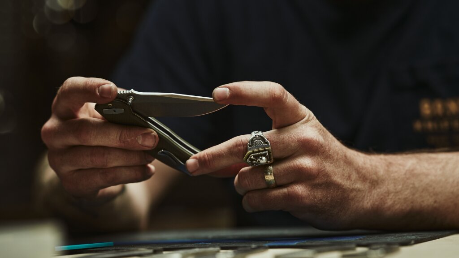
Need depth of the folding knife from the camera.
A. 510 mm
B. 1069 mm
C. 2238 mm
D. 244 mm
A
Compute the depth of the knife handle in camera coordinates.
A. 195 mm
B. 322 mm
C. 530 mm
C
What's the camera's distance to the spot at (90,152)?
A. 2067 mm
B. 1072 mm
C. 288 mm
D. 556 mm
D
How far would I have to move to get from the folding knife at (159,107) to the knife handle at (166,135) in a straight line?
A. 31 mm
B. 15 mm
A
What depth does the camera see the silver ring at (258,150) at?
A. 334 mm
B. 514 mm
B
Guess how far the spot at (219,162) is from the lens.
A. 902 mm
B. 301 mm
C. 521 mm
C
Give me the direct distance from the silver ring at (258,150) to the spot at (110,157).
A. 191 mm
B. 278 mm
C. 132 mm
C
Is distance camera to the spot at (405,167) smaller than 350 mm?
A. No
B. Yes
A
